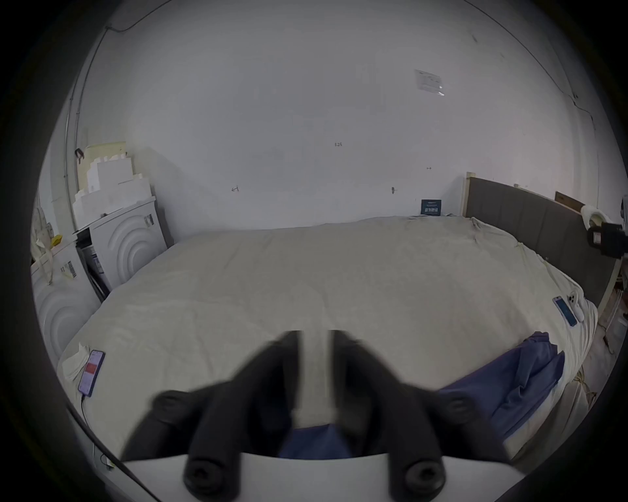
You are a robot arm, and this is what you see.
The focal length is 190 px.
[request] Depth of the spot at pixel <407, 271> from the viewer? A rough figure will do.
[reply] 55 centimetres
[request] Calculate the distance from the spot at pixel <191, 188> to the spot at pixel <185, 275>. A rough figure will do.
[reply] 73 centimetres
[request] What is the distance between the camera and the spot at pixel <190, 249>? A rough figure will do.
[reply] 85 centimetres
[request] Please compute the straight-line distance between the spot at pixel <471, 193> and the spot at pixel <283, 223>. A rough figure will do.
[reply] 130 centimetres
